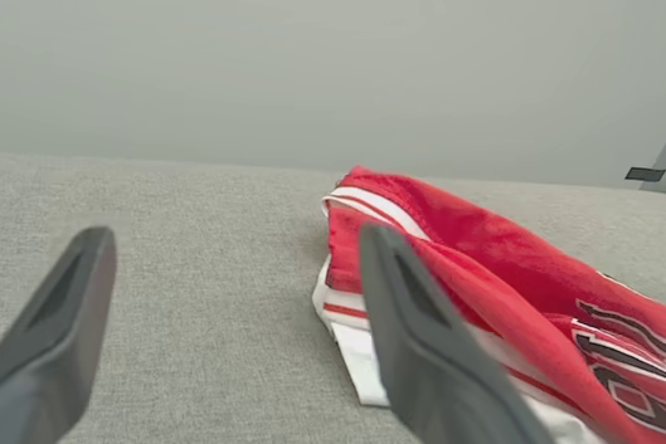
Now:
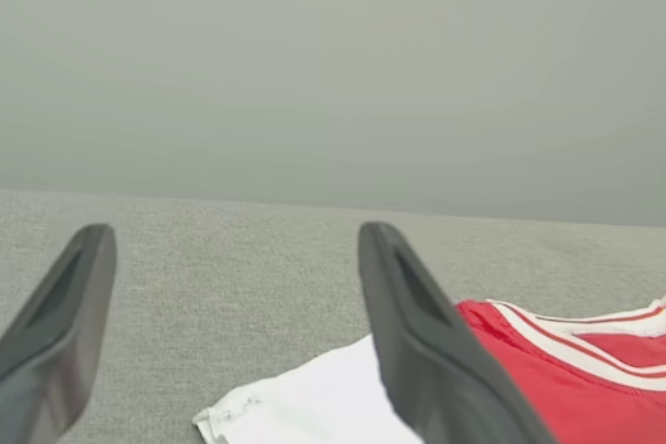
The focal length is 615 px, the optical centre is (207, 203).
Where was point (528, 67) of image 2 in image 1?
[435, 34]
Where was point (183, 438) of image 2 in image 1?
hidden
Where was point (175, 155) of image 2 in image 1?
[99, 120]
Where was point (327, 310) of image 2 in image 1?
[219, 252]
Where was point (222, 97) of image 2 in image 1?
[143, 62]
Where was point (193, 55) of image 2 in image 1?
[112, 20]
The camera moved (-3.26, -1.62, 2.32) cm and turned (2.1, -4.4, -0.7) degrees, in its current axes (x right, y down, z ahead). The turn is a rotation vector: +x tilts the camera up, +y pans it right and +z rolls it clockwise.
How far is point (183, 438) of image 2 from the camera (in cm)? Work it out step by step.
Same point in image 1: hidden, so can't triangulate
Depth ~ 25.8 cm
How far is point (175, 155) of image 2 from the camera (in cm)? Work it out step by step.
Same point in image 1: (99, 120)
Lens distortion: small
Corrected for the turn = (99, 120) rotated by (-2.1, 4.4, 0.7) degrees = (148, 143)
Shift in x = 148 - 175 = -27 px
Pixels from centre = 148 - 207 = -59 px
Depth = (focal length * move right - pixels from centre * move ahead) / shift = (615 * (-3.26) - (-59) * 2.32) / (-27) = (-2004.9 - (-136.88)) / (-27) = -1868.02 / (-27) = 69.2 cm
